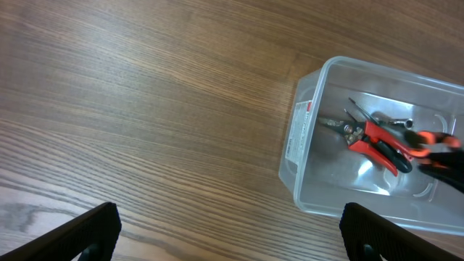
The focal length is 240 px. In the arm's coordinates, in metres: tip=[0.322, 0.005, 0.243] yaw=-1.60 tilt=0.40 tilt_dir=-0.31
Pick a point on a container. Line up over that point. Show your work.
Container: at (330, 177)
Going straight down, the gripper lands at: (212, 141)
Offset right in the picture ≈ 0.192 m
Offset up in the picture ≈ -0.059 m
Picture right, in the arm's axes = (cos(yaw), sin(yaw)) = (cos(-1.60), sin(-1.60)) = (-0.029, -1.000)
Picture up, in the arm's axes = (-sin(yaw), cos(yaw)) = (1.000, -0.029)
Move = offset right × picture right + offset up × picture up = 0.192 × (-0.029, -1.000) + (-0.059) × (1.000, -0.029) = (-0.065, -0.190) m
Goal = tip + move = (0.322, 0.005) + (-0.065, -0.190) = (0.257, -0.185) m
Distance to move = √((-0.065)² + (-0.190)²) = 0.201 m
Lined up already (within 0.02 m)? 0.201 ≥ 0.02, so no
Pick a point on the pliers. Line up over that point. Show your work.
Pliers: at (370, 140)
Going straight down, the gripper lands at: (212, 141)
Offset right in the picture ≈ 0.240 m
Offset up in the picture ≈ 0.003 m
Picture right, in the arm's axes = (cos(yaw), sin(yaw)) = (cos(-1.60), sin(-1.60)) = (-0.029, -1.000)
Picture up, in the arm's axes = (-sin(yaw), cos(yaw)) = (1.000, -0.029)
Move = offset right × picture right + offset up × picture up = 0.240 × (-0.029, -1.000) + 0.003 × (1.000, -0.029) = (-0.004, -0.240) m
Goal = tip + move = (0.322, 0.005) + (-0.004, -0.240) = (0.318, -0.235) m
Distance to move = √((-0.004)² + (-0.240)²) = 0.240 m
Lined up already (within 0.02 m)? 0.240 ≥ 0.02, so no
